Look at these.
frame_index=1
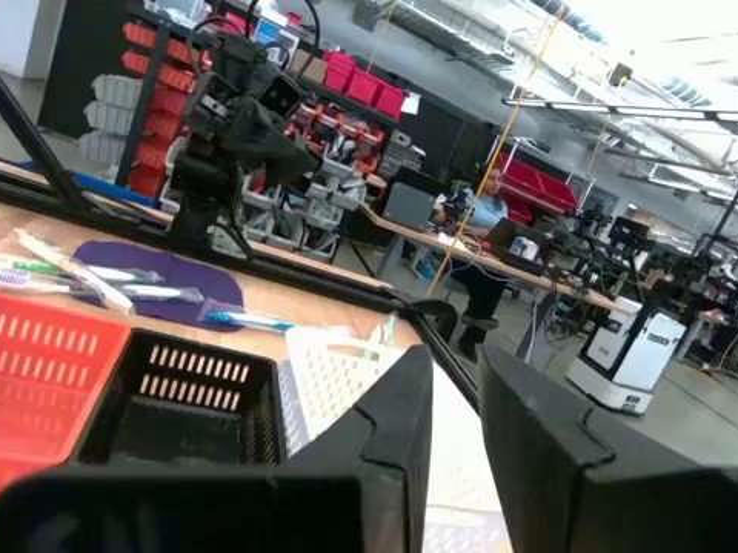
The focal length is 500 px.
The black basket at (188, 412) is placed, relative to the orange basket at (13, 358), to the right in this shot.
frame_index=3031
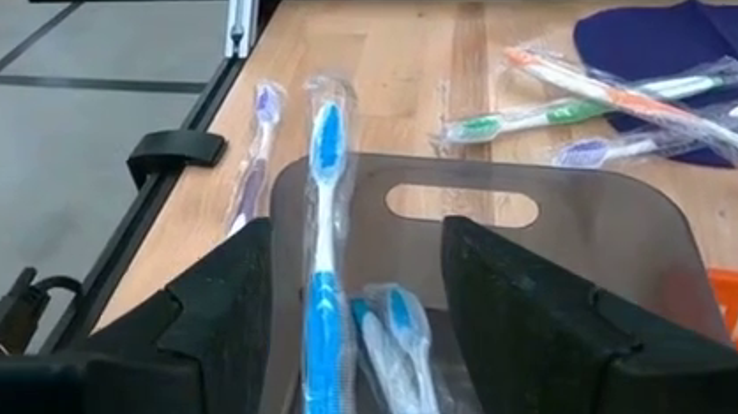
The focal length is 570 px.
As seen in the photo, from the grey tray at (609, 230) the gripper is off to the left.
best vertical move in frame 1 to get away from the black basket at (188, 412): up
